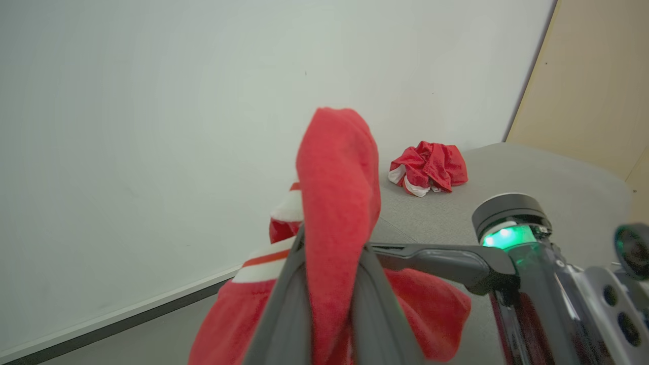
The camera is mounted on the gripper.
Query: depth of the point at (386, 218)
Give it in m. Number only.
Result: 0.563
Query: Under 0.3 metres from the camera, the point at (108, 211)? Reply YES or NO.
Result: NO
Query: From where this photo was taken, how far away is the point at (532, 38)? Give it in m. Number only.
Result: 1.214
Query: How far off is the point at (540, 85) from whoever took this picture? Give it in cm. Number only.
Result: 121.9
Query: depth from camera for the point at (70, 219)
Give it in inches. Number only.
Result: 18.1
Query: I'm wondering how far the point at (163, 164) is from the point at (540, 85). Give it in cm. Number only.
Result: 167.6
